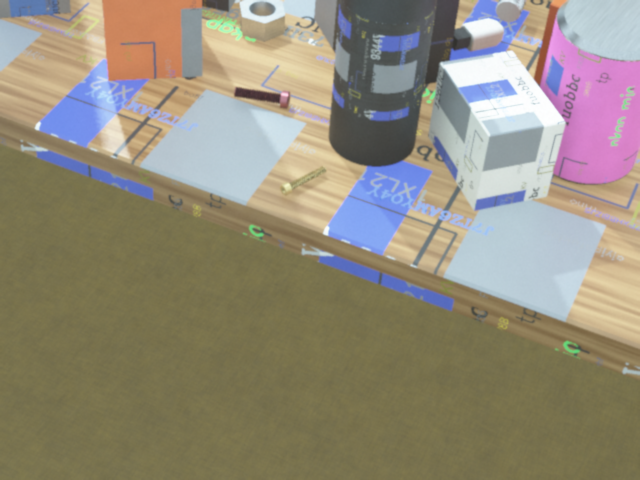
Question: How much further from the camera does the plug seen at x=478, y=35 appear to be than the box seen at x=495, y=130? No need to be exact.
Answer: 16 centimetres

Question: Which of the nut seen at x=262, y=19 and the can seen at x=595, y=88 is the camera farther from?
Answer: the nut

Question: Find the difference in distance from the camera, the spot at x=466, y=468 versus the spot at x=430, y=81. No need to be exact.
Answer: 75 centimetres

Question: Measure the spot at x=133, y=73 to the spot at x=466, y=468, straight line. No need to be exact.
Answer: 94 centimetres

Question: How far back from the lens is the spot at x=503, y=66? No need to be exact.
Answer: 82 centimetres

